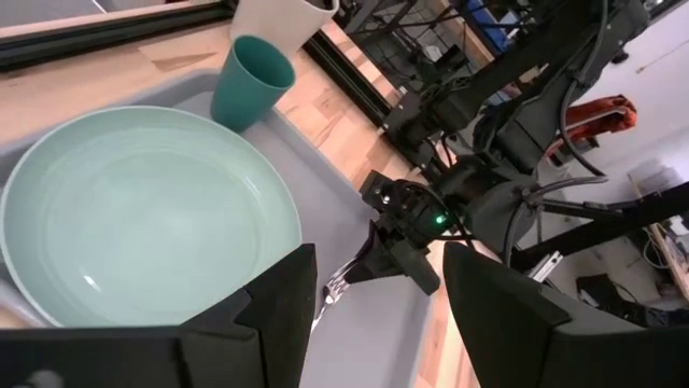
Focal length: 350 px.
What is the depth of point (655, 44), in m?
3.671
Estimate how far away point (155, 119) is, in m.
0.355
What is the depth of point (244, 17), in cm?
50.1
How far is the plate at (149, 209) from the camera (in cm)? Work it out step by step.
Real size ≈ 24.1 cm
Edges: (19, 287), (250, 145)
Size in pixels = √((250 - 19)² + (287 - 145)²) = 271 px
Distance from the camera = focal length · real size / size in pixels = 350 · 24.1 / 271 = 31.1 cm
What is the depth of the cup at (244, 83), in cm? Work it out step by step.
Real size ≈ 6.7 cm
Edges: (222, 72), (277, 100)
Size in pixels = √((277 - 222)² + (100 - 72)²) = 62 px
Distance from the camera = focal length · real size / size in pixels = 350 · 6.7 / 62 = 37.8 cm
